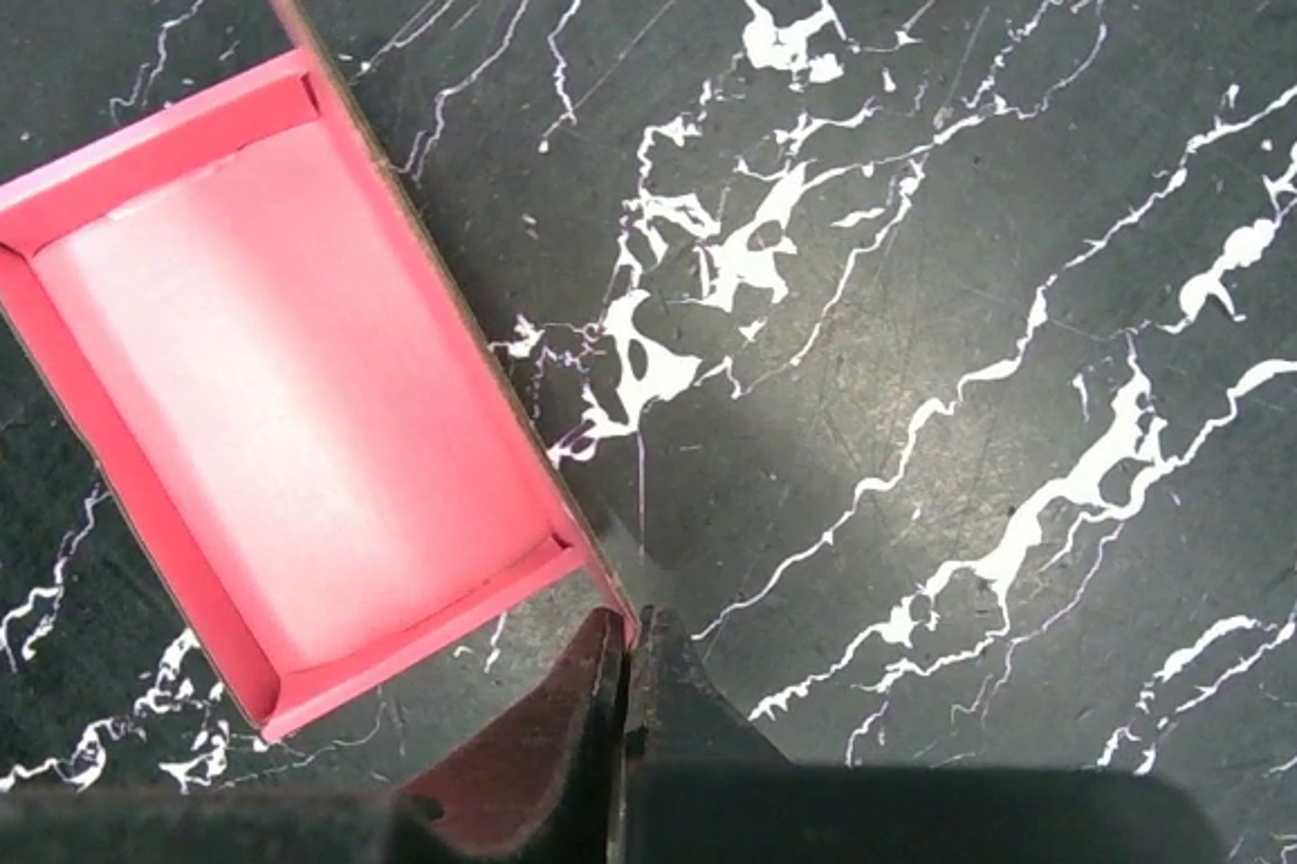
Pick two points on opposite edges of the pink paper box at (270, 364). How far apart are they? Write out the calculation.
Physical size ≈ 13.5 cm
Edge pixels: (130, 129), (440, 647)
Apparent size = √((440 − 130)² + (647 − 129)²) = 604 px
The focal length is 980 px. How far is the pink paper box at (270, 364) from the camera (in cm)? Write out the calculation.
Distance = focal length × physical size ÷ apparent size = 980 × 13.5 ÷ 604 = 21.9 cm
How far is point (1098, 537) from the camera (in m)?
0.242
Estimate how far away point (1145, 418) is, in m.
0.238
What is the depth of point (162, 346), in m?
0.233
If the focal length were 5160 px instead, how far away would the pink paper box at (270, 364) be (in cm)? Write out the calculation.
Distance = focal length × physical size ÷ apparent size = 5160 × 13.5 ÷ 604 = 115.3 cm
